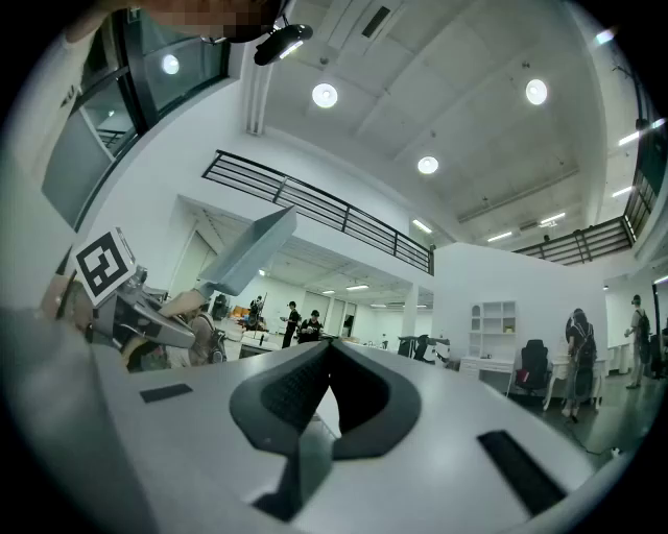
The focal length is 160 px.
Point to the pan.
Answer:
[252, 251]

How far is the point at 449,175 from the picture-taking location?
4513 mm

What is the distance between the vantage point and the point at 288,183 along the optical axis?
10.343 feet

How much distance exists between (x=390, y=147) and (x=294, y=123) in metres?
3.035

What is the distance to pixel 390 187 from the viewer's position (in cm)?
445.8

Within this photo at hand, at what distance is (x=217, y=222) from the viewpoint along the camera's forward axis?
10.476 feet

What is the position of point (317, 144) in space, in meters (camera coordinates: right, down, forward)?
(-0.476, -3.178, 3.564)

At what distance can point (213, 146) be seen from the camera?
244.2cm

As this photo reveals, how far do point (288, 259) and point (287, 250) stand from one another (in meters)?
0.642

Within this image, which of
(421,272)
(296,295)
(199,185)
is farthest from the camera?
(296,295)

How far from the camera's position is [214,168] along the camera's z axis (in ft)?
8.061

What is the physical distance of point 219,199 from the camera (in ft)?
7.517

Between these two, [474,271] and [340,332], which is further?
[340,332]

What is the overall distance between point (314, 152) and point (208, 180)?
271.8cm

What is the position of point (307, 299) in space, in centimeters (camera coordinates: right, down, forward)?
(-142.4, 171.8, 774.7)

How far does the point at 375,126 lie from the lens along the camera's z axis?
12.362 feet

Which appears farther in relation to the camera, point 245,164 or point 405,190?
point 405,190

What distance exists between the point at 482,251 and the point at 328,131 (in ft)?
17.432
